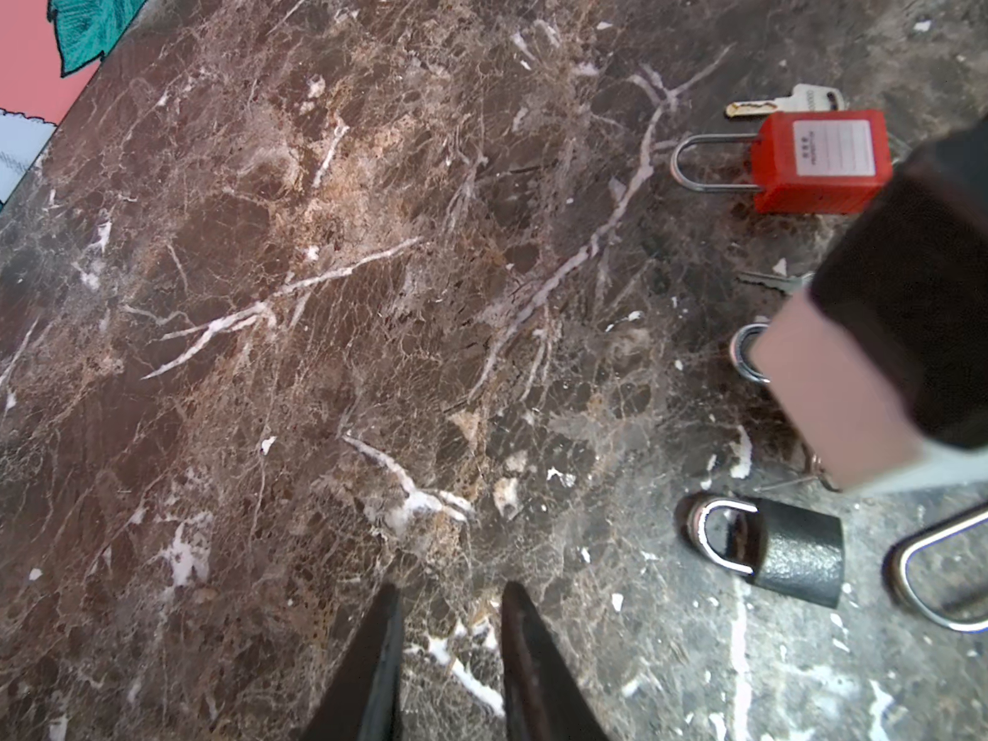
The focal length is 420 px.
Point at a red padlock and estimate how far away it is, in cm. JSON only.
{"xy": [819, 155], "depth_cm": 18.8}
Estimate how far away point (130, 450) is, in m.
0.227
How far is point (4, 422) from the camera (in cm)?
24.3
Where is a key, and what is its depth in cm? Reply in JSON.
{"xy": [810, 98], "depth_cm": 21.5}
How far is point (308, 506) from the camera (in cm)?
20.5
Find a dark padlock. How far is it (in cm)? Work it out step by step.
Position in the image: (789, 540)
Opposite edges: (756, 585), (778, 502)
Apparent size = √((778 − 756)² + (585 − 502)²) = 86 px
Real size ≈ 3.1 cm
Depth = focal length × real size / apparent size = 420 × 3.1 / 86 = 15.1 cm
